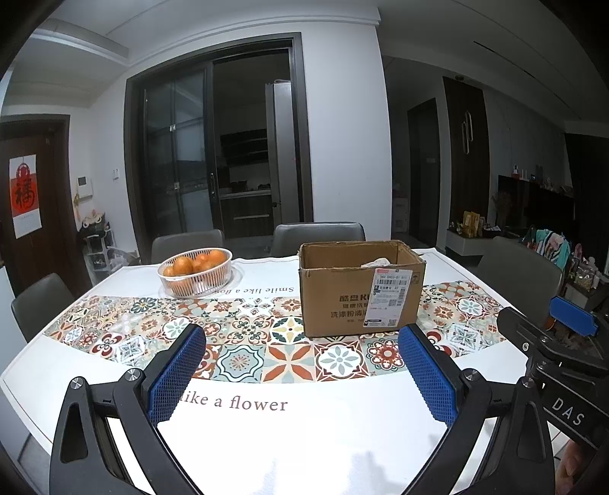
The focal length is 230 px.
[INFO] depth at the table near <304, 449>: 22.6 cm
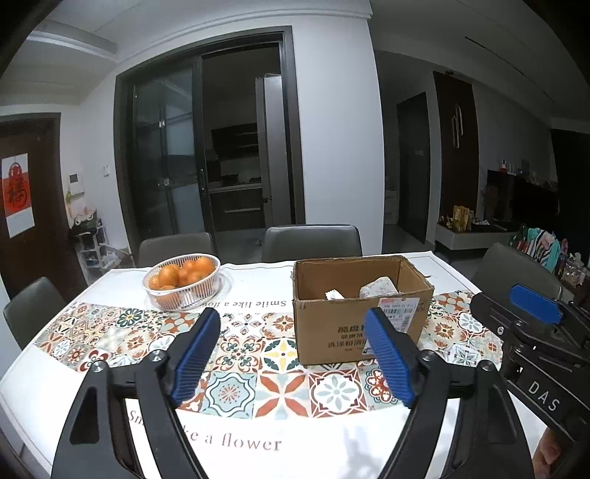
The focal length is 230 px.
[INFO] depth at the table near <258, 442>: 23.4 cm
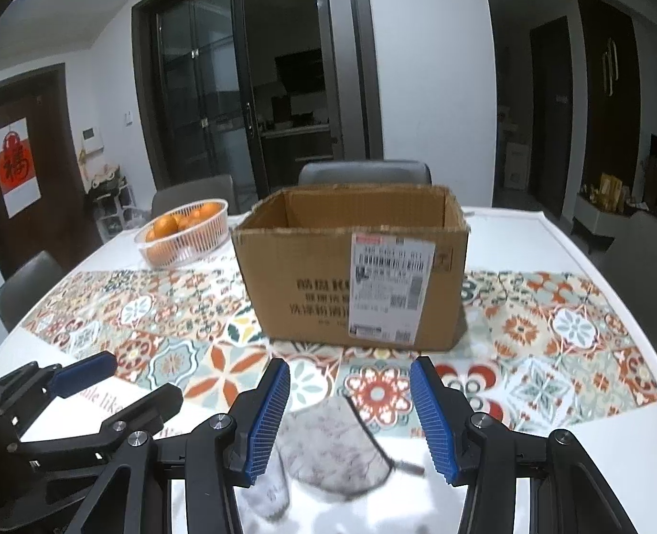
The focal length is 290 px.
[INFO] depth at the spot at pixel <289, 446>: 20.9 cm
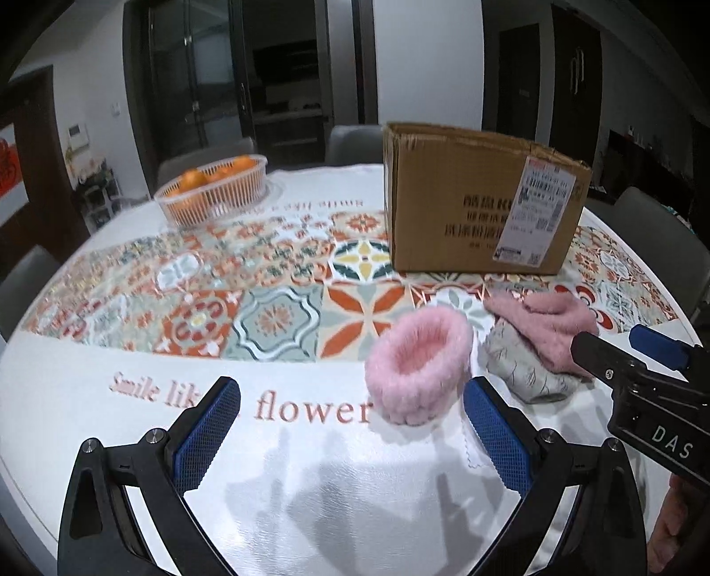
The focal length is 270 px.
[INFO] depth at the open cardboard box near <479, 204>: 23.2 cm
